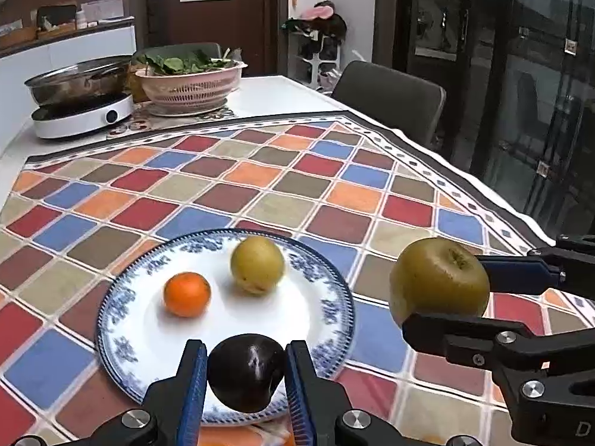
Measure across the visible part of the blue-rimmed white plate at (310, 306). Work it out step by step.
Actual size ≈ 21.7 cm
Edge pixels: (97, 325), (351, 293)
Size in pixels = √((351 − 97)² + (325 − 293)²) = 256 px
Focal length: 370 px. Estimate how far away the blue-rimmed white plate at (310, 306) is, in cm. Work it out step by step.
Distance = focal length × actual size ÷ size in pixels = 370 × 21.7 ÷ 256 = 31.4 cm
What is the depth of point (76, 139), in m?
0.70
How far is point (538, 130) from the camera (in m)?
0.99
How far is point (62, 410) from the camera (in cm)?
23.4
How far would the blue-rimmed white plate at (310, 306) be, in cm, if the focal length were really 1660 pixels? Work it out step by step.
Distance = focal length × actual size ÷ size in pixels = 1660 × 21.7 ÷ 256 = 140.7 cm
